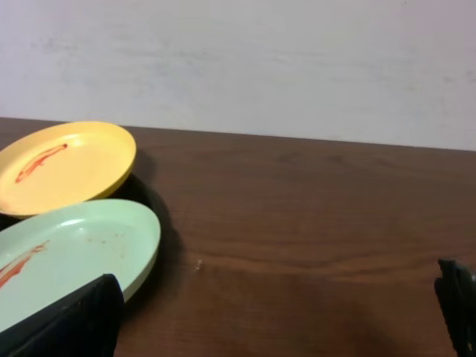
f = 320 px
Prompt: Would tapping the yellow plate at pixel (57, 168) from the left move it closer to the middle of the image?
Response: yes

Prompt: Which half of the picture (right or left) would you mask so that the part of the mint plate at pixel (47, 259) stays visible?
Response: right

